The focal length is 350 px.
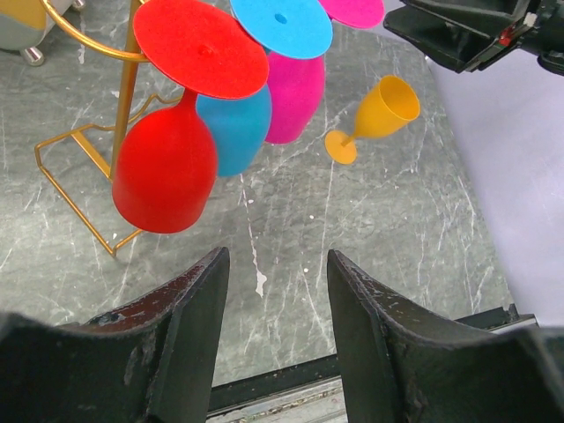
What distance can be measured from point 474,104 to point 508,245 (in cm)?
36.1

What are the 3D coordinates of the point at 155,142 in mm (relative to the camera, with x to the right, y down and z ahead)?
(-87, -49, 238)

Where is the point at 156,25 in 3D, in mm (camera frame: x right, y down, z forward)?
(-65, -99, 179)

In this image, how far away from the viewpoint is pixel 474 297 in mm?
708

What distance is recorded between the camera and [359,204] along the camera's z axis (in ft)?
2.145

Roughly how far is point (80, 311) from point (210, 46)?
35.8cm

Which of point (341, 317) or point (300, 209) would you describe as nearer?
point (341, 317)

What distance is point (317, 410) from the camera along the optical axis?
1.604 ft

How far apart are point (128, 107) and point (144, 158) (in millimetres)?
74

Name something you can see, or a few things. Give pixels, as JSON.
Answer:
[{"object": "red glass", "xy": [165, 172]}, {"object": "wine glass rack", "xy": [126, 92]}, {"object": "pink wine glass", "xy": [295, 92]}]

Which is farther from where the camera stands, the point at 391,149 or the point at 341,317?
the point at 391,149

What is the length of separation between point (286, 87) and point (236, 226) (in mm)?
253

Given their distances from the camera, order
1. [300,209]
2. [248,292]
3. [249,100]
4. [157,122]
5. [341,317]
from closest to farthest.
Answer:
[341,317]
[157,122]
[249,100]
[248,292]
[300,209]

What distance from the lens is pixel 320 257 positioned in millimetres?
569

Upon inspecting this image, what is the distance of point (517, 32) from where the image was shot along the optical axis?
0.247 meters

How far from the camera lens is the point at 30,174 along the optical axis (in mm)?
430

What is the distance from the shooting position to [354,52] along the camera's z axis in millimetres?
807

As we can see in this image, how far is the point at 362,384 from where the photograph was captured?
0.290ft
